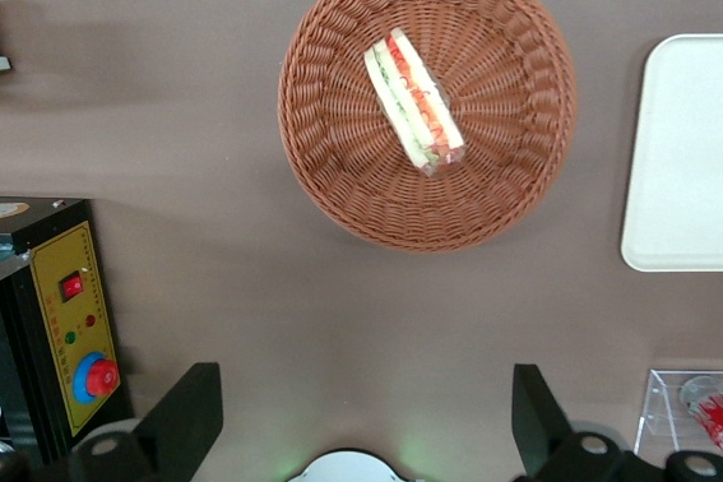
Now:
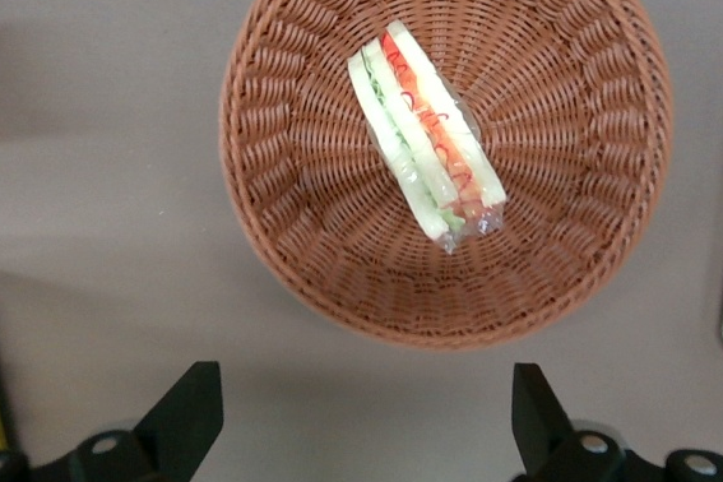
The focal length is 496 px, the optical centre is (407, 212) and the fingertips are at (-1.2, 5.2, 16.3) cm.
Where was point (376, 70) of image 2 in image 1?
[384, 61]
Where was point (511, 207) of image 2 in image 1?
[474, 155]
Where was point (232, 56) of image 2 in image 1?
[289, 50]
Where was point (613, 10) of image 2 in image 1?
[537, 26]
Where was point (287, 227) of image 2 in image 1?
[320, 167]
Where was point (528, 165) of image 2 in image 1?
[485, 127]
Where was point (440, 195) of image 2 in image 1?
[423, 141]
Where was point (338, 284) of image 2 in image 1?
[354, 207]
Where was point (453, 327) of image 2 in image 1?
[432, 236]
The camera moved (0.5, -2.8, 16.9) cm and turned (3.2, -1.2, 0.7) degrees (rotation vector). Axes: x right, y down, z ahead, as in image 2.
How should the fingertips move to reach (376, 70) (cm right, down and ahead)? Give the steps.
In image 1: (384, 61)
Lens distortion: small
With the camera's turn undone = (384, 61) rotated by (-3.2, 1.2, -0.7) degrees = (393, 91)
Shift in y = 91 - 70 = 21 px
Pixels from centre = 91 - 212 = -121 px
Depth = (focal length × move down - pixels from centre × move ahead) / shift = (496 × (-2.8) - (-121) × 16.9) / 21 = (-1388.8 - (-2044.9)) / 21 = 656.1 / 21 = 31.2 cm
Right of the camera = (x - centre x) × depth / focal length = (376 - 407) × 31.2 / 496 = -1.9 cm
Down from the camera = (y - centre y) × depth / focal length = (70 - 212) × 31.2 / 496 = -8.9 cm
Offset = (right, down, depth) - fingertips = (-1.9, -8.9, 31.2) - (-1.2, 5.2, 16.3) = (-0.7, -14.1, 14.9) cm
Would closing now pinch that exact spot? no
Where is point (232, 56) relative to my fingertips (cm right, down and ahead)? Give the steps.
In image 1: (289, 50)
Lens distortion: small
With the camera's turn undone = (289, 50) rotated by (-3.2, 1.2, -0.7) degrees = (300, 82)
Shift in x = 300 - 232 = 68 px
Pixels from centre = 300 - 407 = -107 px
Depth = (focal length × move right - pixels from centre × move ahead) / shift = (496 × 0.5 - (-107) × 16.9) / 68 = (248 - (-1808.3)) / 68 = 2056.3 / 68 = 30.2 cm
Right of the camera = (x - centre x) × depth / focal length = (232 - 407) × 30.2 / 496 = -10.7 cm
Down from the camera = (y - centre y) × depth / focal length = (56 - 212) × 30.2 / 496 = -9.5 cm
Offset = (right, down, depth) - fingertips = (-10.7, -9.5, 30.2) - (-1.2, 5.2, 16.3) = (-9.5, -14.7, 13.9) cm
Would closing now pinch that exact spot? no
